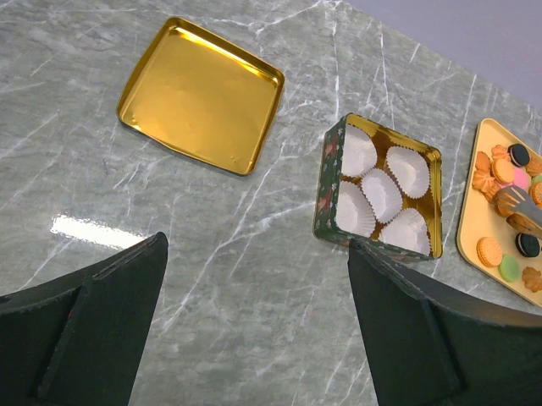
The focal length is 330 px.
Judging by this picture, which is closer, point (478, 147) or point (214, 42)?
point (214, 42)

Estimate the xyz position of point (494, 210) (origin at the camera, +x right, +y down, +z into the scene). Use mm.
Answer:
(399, 9, 581)

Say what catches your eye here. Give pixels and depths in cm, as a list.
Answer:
- gold lid [199, 96]: 42.8 cm
- tin [332, 181]: 42.2 cm
- table [255, 296]: 38.6 cm

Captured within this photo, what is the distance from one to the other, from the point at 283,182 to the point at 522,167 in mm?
519

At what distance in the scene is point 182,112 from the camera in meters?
0.413

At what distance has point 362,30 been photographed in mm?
584

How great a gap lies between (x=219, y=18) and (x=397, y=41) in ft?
1.119

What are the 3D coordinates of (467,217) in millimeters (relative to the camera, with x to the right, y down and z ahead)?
(332, 21, 551)

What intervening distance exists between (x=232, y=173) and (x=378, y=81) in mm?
324

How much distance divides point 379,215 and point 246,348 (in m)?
0.240

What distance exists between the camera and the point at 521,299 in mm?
551

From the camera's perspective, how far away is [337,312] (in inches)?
16.52

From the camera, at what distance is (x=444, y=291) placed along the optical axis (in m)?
0.087

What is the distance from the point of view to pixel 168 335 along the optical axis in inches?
13.47

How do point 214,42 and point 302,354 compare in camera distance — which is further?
point 214,42

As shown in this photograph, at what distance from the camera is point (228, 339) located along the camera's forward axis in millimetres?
363

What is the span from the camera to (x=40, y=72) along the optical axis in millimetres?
365
